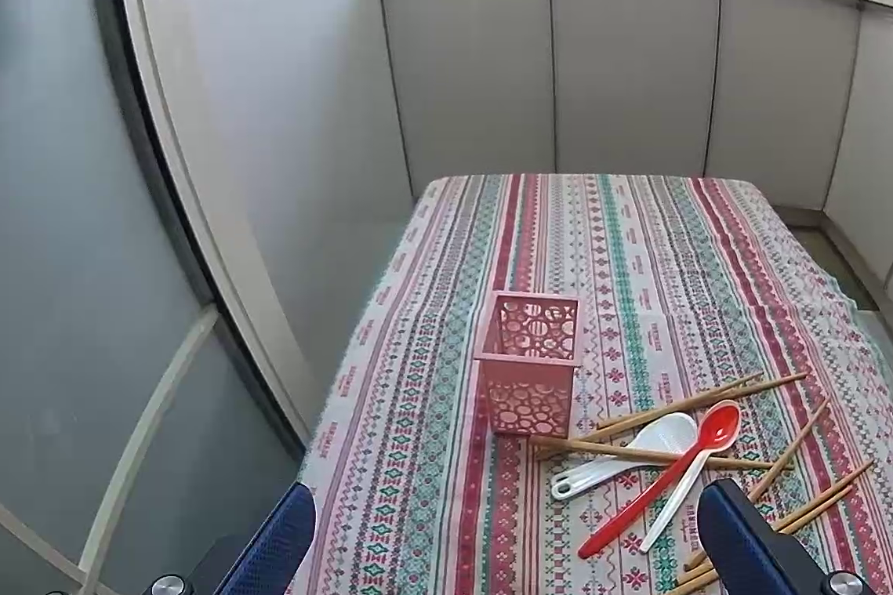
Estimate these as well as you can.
**Question:** In the camera image, the red spoon @ column 717, row 429 is present on which side of the wooden chopstick @ column 552, row 444: left or right?
**Answer:** Right

**Question:** Would it be wrong to deny that the wooden chopstick @ column 552, row 444 is to the right of the red spoon @ column 717, row 429, from the camera's perspective?
**Answer:** No

